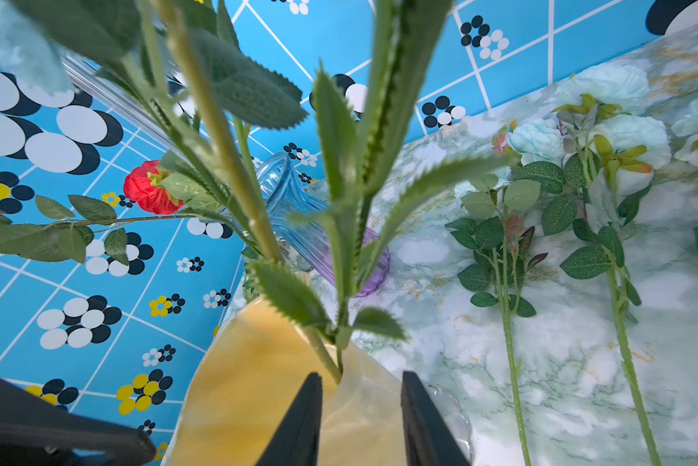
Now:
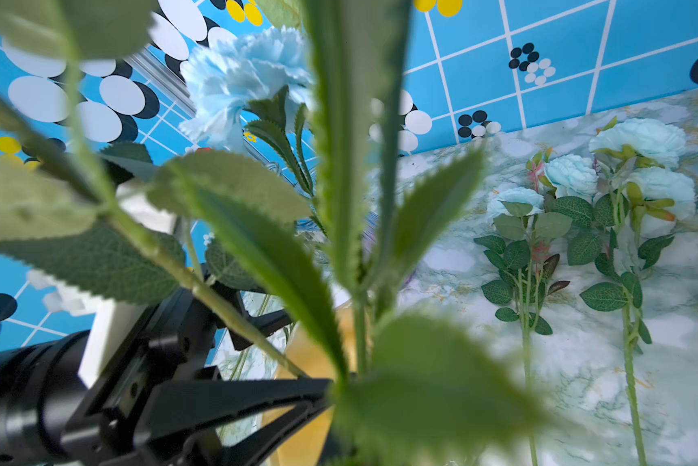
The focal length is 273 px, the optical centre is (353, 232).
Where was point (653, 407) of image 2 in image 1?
[658, 384]
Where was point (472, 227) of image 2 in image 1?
[445, 214]
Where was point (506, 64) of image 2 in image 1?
[458, 42]
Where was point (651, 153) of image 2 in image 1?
[612, 98]
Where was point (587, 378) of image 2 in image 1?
[579, 360]
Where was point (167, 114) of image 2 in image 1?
[132, 140]
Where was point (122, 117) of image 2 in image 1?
[82, 146]
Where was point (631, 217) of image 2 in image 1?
[605, 175]
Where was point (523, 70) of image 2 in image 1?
[476, 45]
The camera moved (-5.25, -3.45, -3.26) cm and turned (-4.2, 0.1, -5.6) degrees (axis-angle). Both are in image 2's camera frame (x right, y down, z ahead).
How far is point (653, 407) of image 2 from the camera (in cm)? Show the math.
In image 1: (658, 384)
Lens distortion: small, but non-square pixels can throw off triangulation
Depth by eye ~ 24.8 cm
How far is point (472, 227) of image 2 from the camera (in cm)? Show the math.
In image 1: (445, 214)
Lens distortion: small
Without the rotation = (445, 214) rotated by (4.2, -0.1, 5.6) degrees = (447, 203)
Parallax in x = 447 - 472 = -25 px
Pixels from centre = 447 - 353 = 94 px
Depth = (focal length * move right - pixels from centre * move ahead) / parallax = (273 * (-5.25) - 94 * (-3.26)) / (-25) = (-1433.25 - (-306.44)) / (-25) = -1126.81 / (-25) = 45.1 cm
